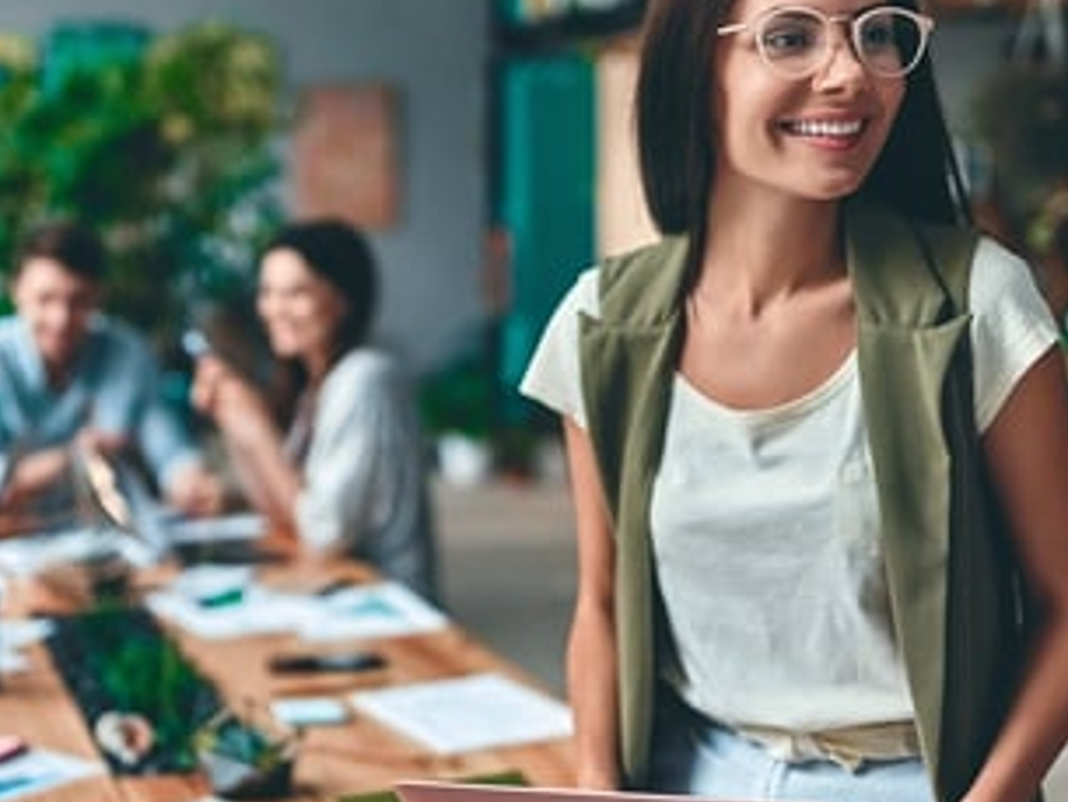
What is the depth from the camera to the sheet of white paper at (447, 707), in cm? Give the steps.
Edges: (351, 697), (571, 731)
Physical size parallel to the image plane ≈ 30.8 cm
Apparent size = sqrt((571 - 351)^2 + (731 - 697)^2) = 223 px
Focal length ≈ 1990 px
Depth = focal length * physical size / apparent size = 1990 * 30.8 / 223 = 274.9 cm
